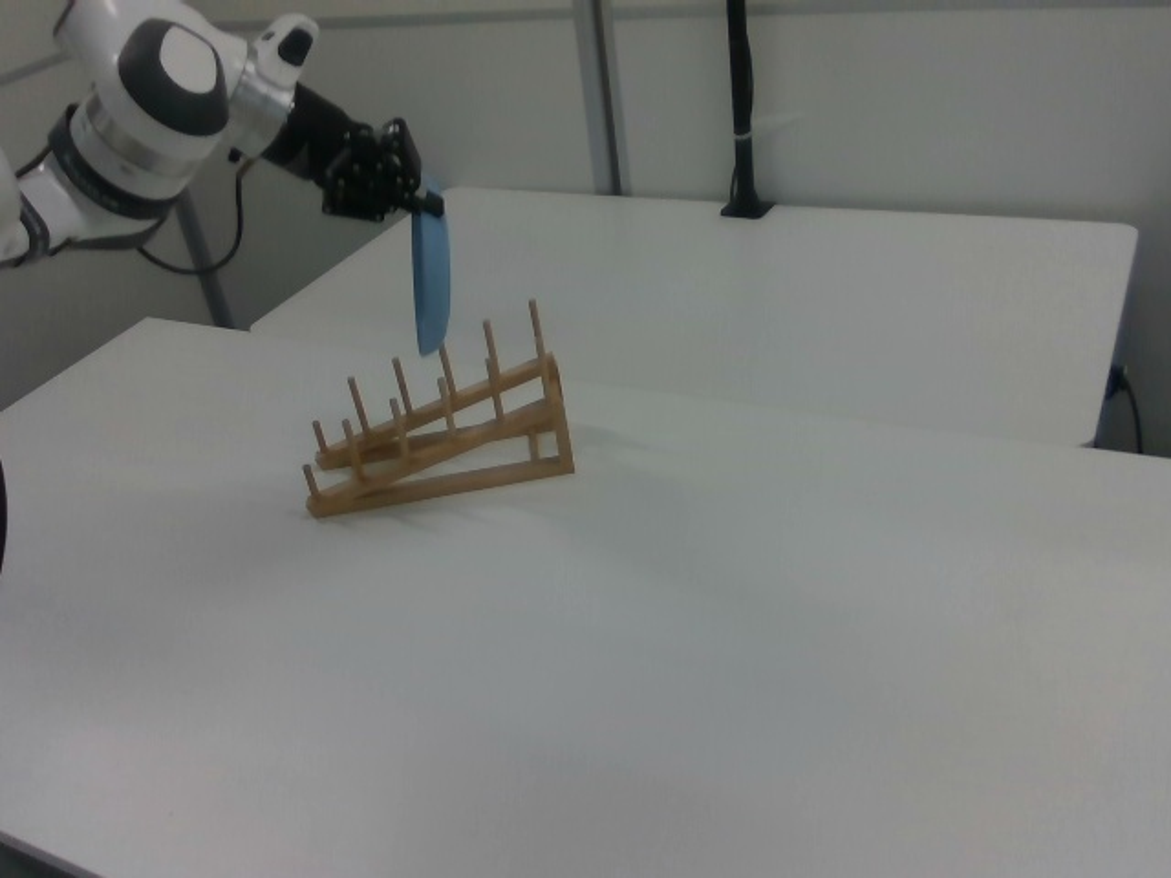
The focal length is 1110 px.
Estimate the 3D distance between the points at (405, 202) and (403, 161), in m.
0.057
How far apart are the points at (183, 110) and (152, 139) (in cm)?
3.2
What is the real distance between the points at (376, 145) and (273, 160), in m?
0.093
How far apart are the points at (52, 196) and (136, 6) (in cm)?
16.5
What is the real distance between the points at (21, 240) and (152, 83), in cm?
15.1
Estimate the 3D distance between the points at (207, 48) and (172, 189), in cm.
11.4
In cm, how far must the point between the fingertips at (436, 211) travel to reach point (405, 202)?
3.6
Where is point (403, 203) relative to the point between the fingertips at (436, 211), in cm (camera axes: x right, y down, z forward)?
-2.9, -0.2, -2.3
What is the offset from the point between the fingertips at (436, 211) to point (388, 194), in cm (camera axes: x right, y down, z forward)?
-4.1, -0.9, -3.3
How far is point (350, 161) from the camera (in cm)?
102.7
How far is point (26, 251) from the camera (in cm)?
81.5
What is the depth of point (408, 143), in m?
1.031
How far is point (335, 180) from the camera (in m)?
1.037
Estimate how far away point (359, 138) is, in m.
1.006
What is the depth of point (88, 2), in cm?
85.6
